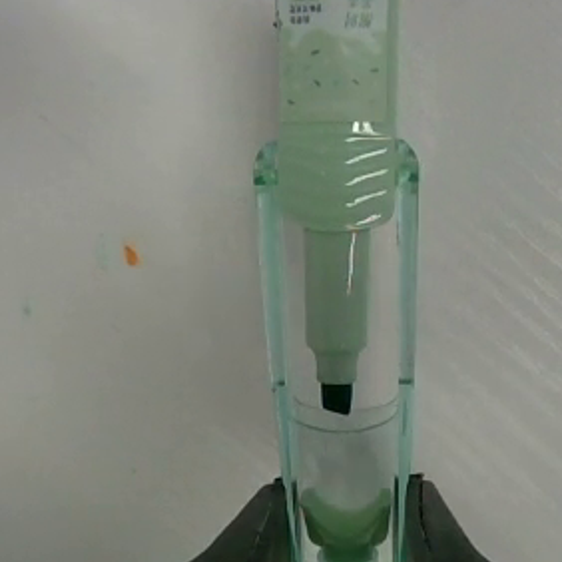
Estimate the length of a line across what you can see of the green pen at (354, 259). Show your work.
Physical size ≈ 2.6 cm
Edge pixels: (262, 259), (415, 259)
Apparent size = 415 - 262 = 153 px
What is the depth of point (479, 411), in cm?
17.6
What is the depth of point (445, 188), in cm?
16.8
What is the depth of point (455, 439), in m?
0.178
